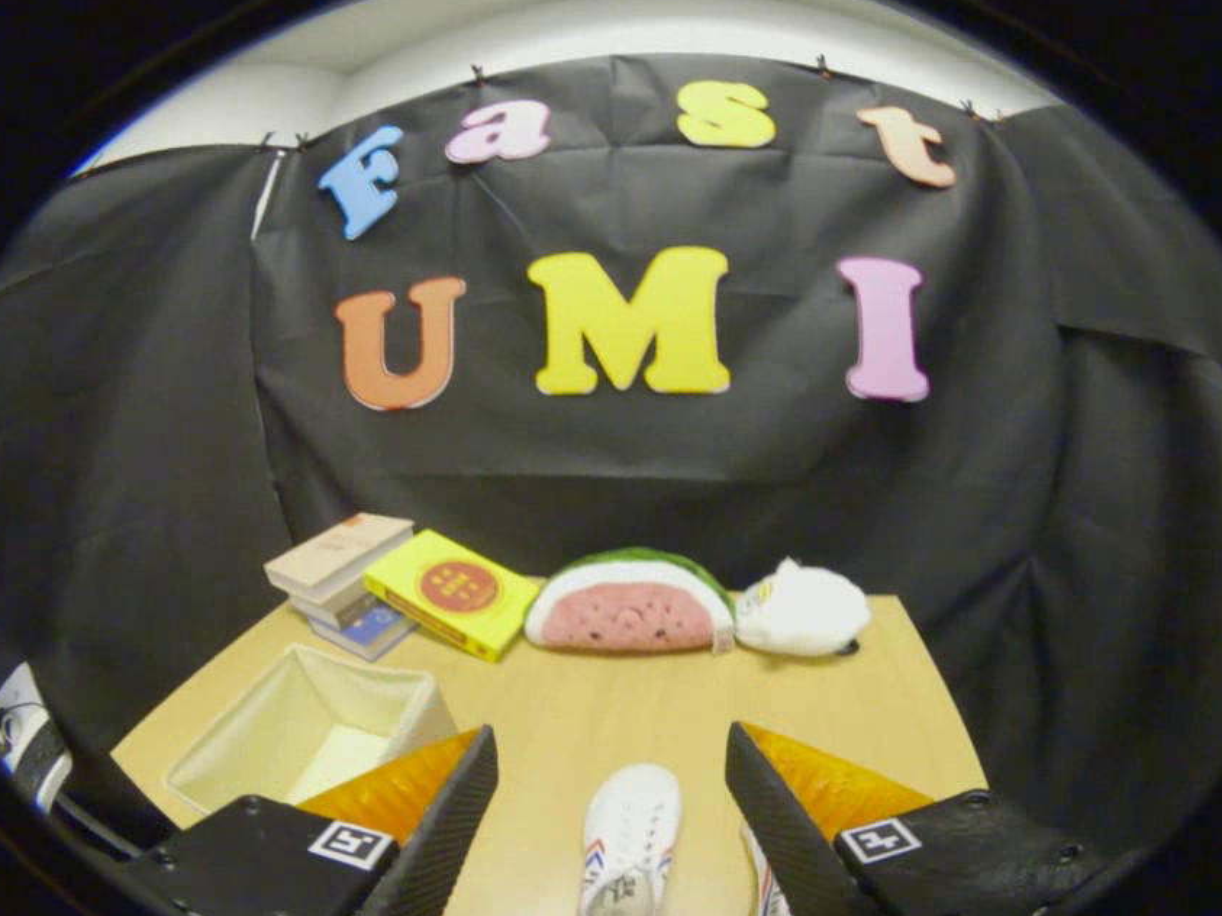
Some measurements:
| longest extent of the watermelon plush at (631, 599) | 276 mm. |
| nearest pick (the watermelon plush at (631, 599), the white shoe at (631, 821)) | The white shoe. |
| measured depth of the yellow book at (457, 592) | 683 mm. |
